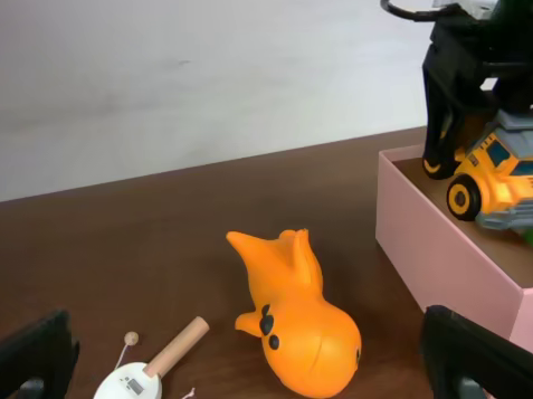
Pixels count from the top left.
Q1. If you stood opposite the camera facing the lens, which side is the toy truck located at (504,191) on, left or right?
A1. Left

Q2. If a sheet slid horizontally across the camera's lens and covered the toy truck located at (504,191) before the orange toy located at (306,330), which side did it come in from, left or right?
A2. Right

